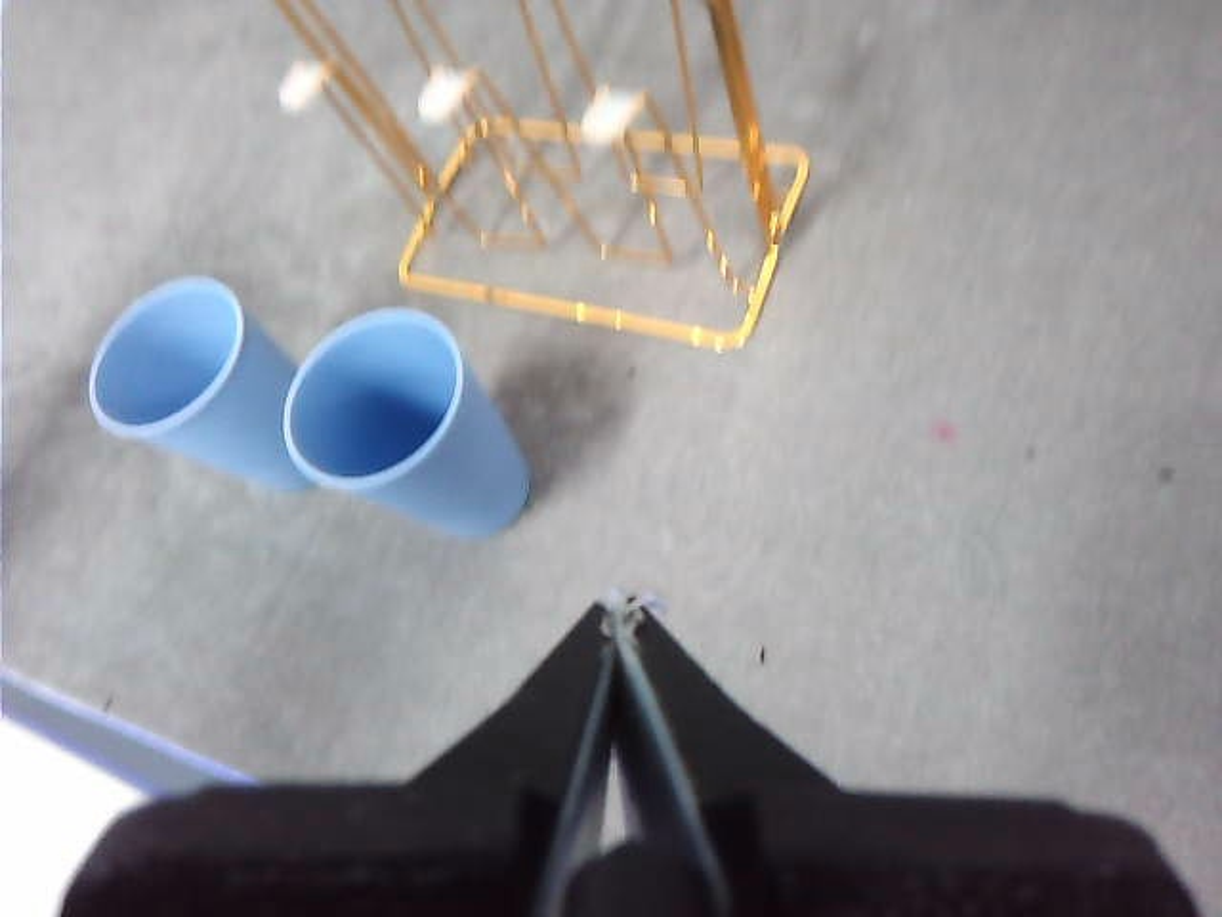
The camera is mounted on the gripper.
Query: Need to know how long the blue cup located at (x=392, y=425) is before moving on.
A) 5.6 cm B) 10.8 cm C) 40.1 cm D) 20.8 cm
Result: B
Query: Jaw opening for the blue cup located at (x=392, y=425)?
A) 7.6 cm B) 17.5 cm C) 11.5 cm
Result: A
